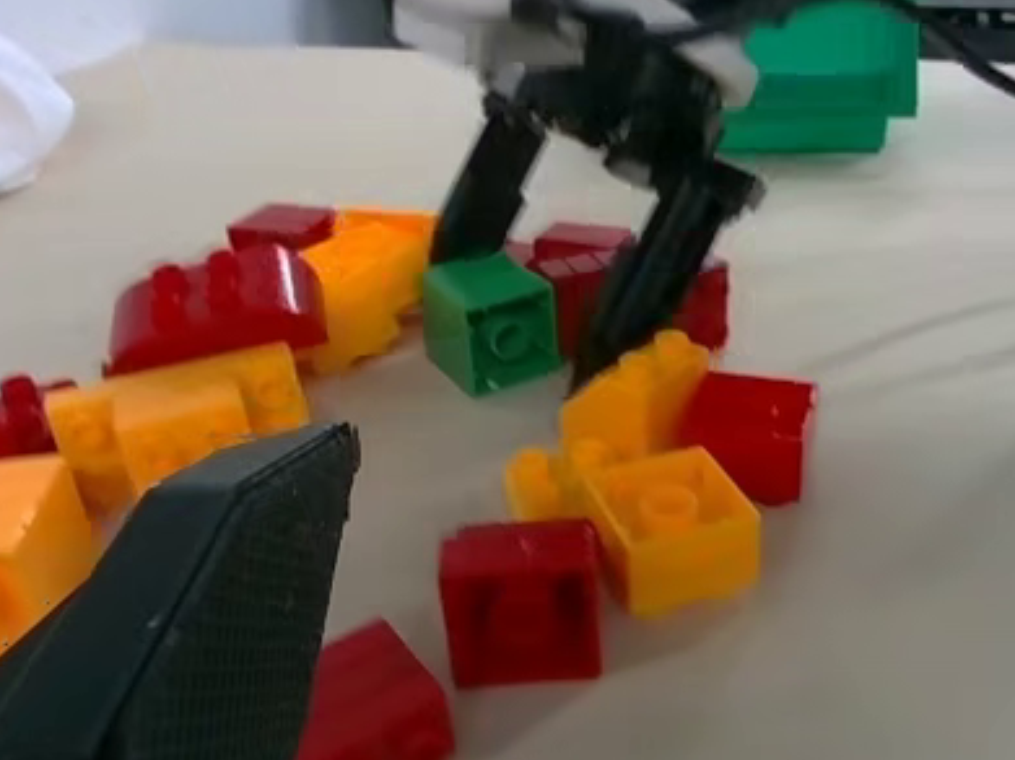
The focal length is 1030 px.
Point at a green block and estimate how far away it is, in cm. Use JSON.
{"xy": [489, 312], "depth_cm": 30.7}
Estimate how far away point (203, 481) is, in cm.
8.0
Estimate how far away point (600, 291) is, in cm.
30.1
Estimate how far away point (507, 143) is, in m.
0.329
